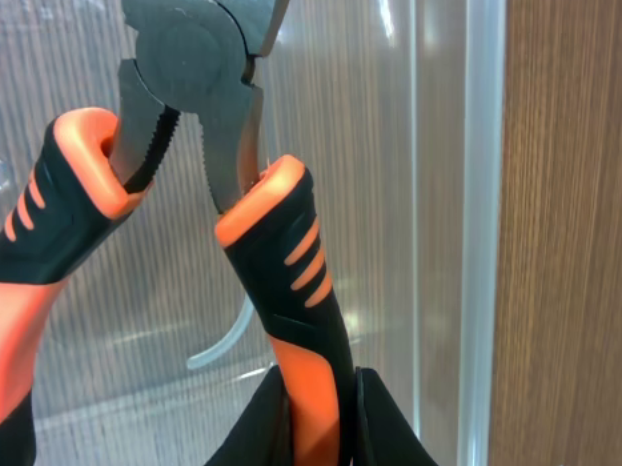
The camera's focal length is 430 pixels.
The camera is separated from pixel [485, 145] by 20 centimetres.
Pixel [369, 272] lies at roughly 19 centimetres from the camera.
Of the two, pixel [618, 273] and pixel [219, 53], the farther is pixel [618, 273].
